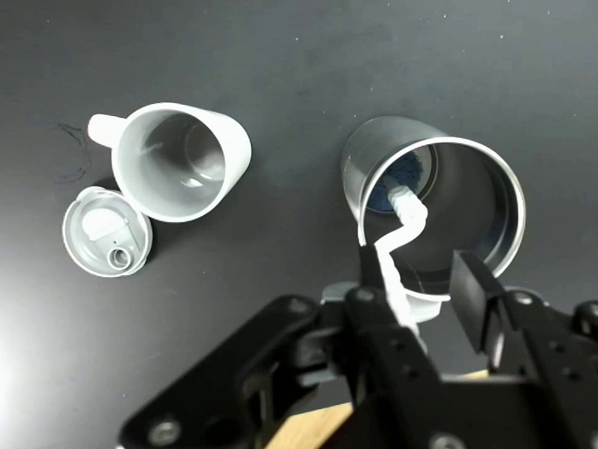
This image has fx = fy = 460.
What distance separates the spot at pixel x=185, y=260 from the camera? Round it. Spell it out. Forty-nine centimetres
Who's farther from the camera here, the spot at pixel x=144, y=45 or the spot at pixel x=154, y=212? The spot at pixel x=144, y=45
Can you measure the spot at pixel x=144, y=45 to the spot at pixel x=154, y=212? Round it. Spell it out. Nineteen centimetres
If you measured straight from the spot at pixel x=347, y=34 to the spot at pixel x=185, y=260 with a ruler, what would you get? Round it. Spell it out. Twenty-eight centimetres
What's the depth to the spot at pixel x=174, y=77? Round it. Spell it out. Forty-four centimetres
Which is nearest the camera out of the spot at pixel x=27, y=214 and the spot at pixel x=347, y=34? The spot at pixel x=347, y=34
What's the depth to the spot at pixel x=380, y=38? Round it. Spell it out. Forty-two centimetres
